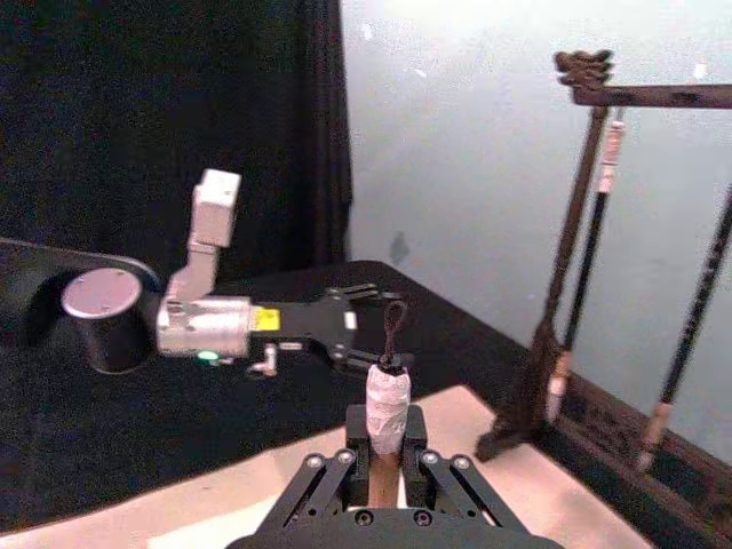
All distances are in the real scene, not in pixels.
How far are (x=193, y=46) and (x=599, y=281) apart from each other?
809mm

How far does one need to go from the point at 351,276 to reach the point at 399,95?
34.8 centimetres

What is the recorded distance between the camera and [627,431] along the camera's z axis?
1.147ft

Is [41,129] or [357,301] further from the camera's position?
[41,129]

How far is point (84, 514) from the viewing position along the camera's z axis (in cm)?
37.8

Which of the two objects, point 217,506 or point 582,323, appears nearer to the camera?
point 217,506

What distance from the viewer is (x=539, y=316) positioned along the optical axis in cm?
62.5

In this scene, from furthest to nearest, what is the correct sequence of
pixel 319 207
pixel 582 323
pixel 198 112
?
pixel 319 207
pixel 198 112
pixel 582 323

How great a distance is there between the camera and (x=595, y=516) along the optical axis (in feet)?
1.25

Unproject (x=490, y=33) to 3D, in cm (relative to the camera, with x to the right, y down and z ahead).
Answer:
(17.2, -32.9, 60.9)

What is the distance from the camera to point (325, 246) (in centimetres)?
106.8

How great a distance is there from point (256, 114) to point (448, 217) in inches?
18.56

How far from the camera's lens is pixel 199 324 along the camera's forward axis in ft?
1.28

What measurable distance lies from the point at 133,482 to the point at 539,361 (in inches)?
15.32

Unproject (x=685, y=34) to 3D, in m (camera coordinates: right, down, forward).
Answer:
(0.297, -0.222, 0.413)

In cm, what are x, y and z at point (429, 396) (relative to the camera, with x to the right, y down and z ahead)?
(7.9, 14.6, 53.9)

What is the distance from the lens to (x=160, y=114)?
33.72 inches

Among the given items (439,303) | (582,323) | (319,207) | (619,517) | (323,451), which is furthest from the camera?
(319,207)

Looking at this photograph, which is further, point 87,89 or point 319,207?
point 319,207

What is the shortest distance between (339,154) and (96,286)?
706 mm

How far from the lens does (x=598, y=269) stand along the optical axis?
1.745ft

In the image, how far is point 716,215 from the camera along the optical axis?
0.42 metres

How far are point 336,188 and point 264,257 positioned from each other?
23.2 cm
